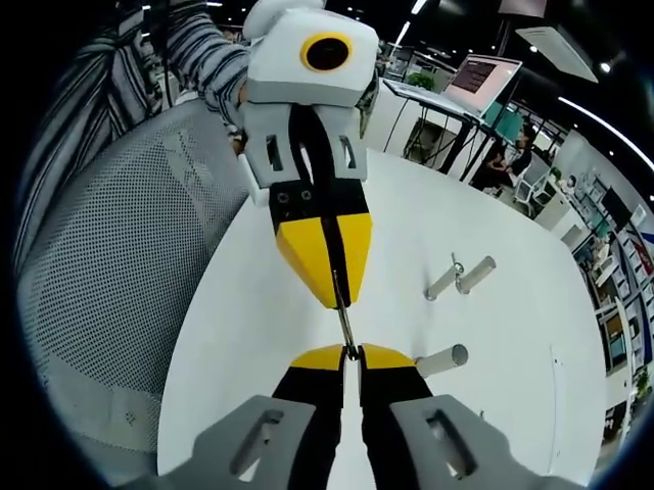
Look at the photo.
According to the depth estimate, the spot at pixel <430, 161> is 199.4 cm from the camera.
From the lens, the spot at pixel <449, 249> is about 31.4 cm away.
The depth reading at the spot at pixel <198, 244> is 21.9 cm.
